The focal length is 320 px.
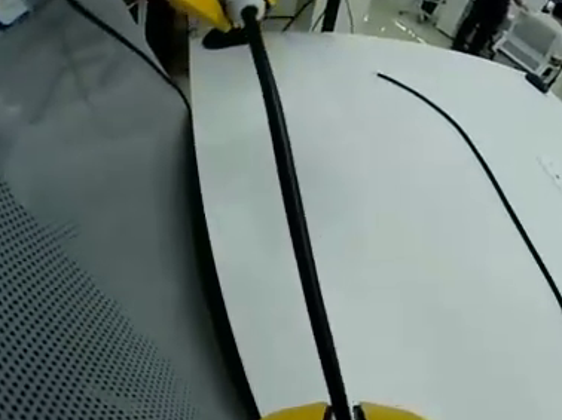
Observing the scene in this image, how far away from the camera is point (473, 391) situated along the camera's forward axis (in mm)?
199

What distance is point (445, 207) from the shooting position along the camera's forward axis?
33.1 centimetres

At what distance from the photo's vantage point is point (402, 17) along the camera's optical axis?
389.2cm

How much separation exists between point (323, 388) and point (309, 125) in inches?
12.34

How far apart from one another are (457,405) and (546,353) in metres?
0.138

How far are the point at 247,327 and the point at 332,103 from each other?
340 millimetres

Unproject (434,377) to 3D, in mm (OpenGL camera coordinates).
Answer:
(125, -138, -209)

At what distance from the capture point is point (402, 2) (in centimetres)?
414.9

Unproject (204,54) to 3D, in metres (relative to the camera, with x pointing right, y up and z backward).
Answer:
(-0.158, 0.301, -0.538)

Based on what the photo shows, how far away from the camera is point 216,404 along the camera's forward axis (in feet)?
0.591

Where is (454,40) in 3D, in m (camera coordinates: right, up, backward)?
(2.050, 2.347, -3.205)

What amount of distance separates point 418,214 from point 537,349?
204 mm

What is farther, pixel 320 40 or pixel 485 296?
pixel 320 40

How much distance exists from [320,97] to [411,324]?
348 mm

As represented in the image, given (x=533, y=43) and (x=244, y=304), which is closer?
(x=244, y=304)

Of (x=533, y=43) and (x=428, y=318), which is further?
(x=533, y=43)

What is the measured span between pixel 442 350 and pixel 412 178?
0.687ft

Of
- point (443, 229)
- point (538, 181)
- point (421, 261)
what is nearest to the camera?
point (421, 261)

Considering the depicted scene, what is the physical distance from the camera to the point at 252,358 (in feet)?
0.722

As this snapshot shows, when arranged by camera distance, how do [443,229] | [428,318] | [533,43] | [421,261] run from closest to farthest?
[428,318] → [421,261] → [443,229] → [533,43]

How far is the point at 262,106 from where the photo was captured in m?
0.423

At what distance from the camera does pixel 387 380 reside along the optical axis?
0.687 feet

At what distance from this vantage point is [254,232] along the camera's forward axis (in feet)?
0.960
